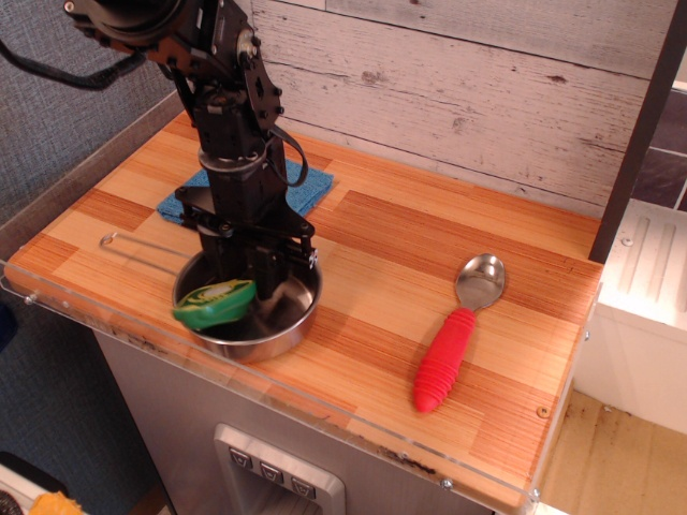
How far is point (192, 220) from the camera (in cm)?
43.9
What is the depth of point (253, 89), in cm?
34.6
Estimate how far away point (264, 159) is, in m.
0.394
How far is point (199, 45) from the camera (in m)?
0.304
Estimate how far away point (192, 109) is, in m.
0.370
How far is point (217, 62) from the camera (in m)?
0.309
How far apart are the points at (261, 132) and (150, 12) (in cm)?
12.1
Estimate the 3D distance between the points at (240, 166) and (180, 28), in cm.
10.1
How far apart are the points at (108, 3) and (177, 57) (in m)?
0.054
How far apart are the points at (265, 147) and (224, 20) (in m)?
0.095
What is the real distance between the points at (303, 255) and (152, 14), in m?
0.186
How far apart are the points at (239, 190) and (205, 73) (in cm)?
8.0
